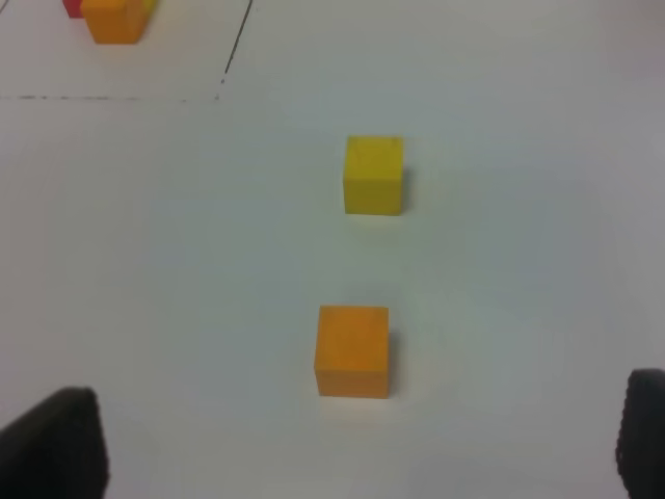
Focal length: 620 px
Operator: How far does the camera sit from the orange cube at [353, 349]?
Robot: ~35.0 centimetres
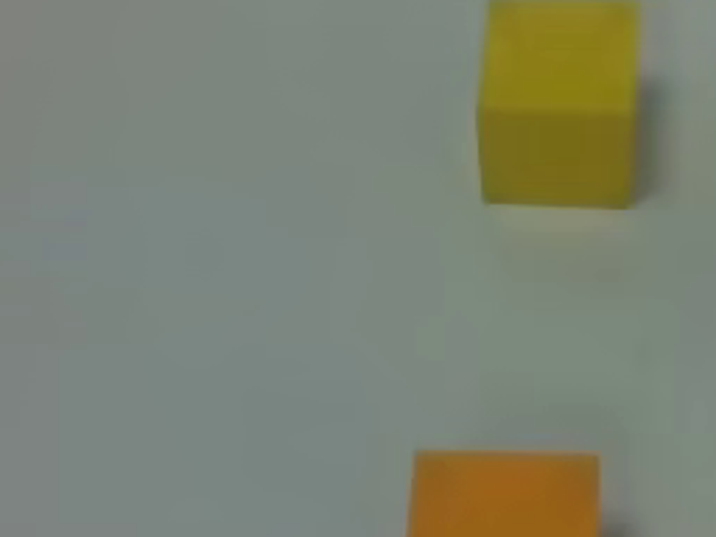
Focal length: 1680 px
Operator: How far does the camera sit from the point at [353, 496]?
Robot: ~40.2 centimetres
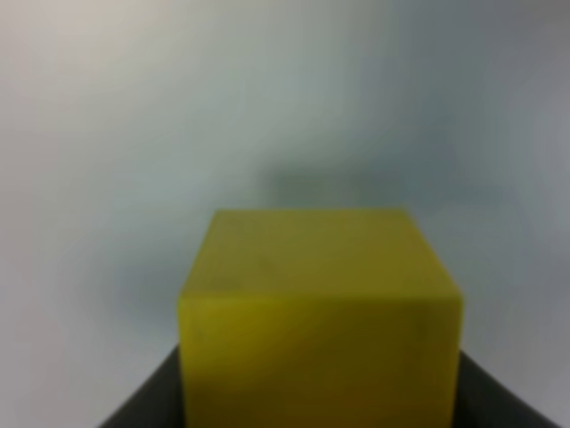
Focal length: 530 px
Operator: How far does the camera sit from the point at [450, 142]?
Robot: ~15.0 centimetres
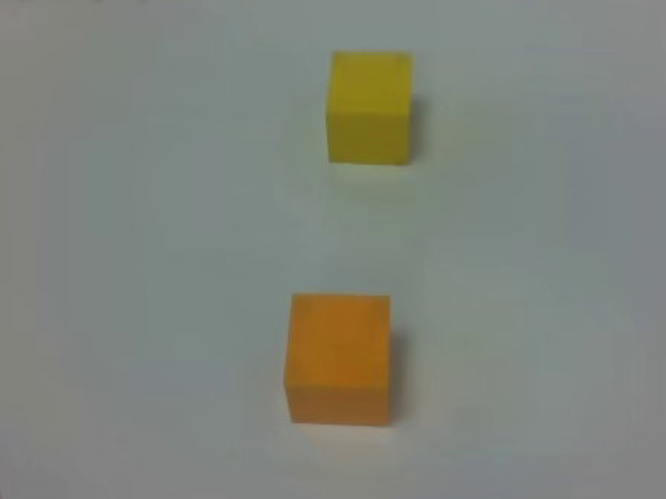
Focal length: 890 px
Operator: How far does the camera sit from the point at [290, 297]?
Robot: ~40.8 centimetres
